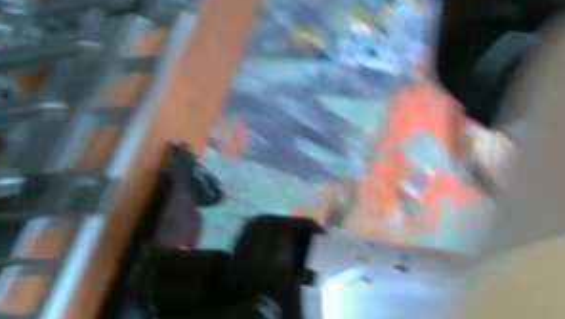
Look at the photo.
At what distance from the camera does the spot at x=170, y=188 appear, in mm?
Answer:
559
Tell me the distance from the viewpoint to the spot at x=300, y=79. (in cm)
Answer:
101.0
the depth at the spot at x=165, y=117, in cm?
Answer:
60.0
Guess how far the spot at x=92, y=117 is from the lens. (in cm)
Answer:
38.9
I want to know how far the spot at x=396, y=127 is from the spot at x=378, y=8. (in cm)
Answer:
22.3
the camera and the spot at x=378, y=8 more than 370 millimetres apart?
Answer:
yes
